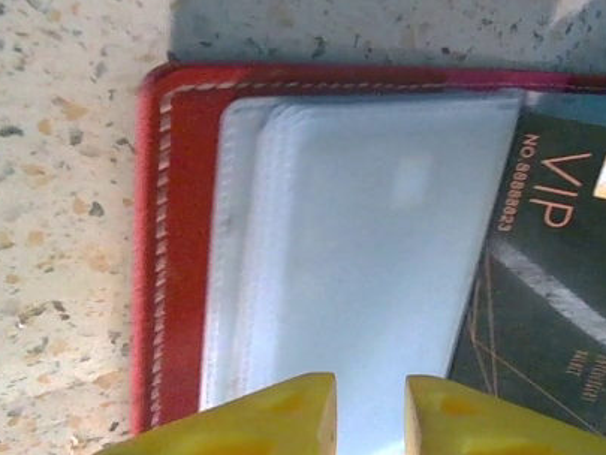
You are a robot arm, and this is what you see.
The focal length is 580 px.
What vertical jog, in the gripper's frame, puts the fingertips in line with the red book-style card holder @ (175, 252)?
0.8 inches up

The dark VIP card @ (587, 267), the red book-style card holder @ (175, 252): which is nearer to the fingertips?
The red book-style card holder

